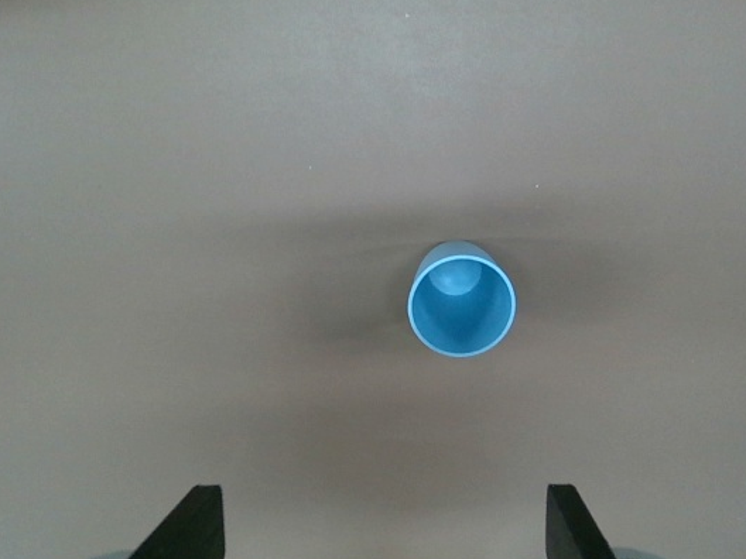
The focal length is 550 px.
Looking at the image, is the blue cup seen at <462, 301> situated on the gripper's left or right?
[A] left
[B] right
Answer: B
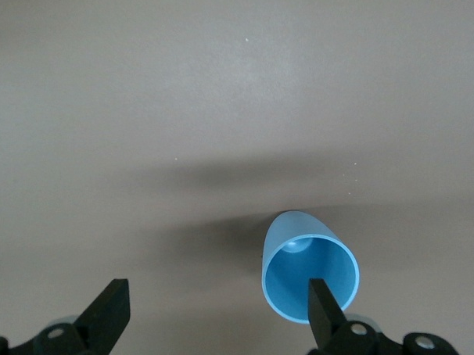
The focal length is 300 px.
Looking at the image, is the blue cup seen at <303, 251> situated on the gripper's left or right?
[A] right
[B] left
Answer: A
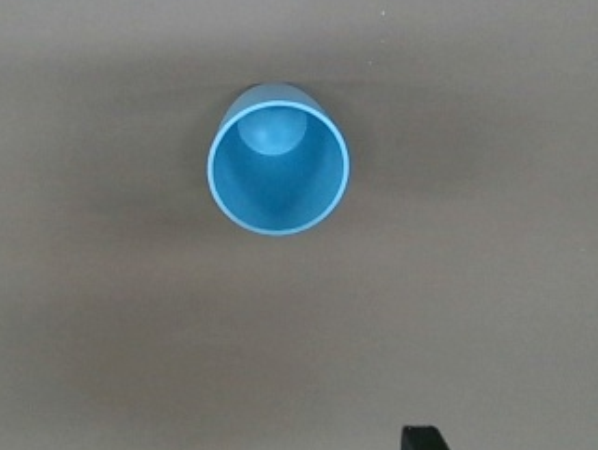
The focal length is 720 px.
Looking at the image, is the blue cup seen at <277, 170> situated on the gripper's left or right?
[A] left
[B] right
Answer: B
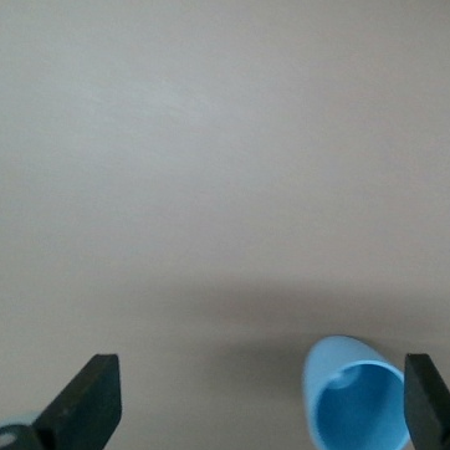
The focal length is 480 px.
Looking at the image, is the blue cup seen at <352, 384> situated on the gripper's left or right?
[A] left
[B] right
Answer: B
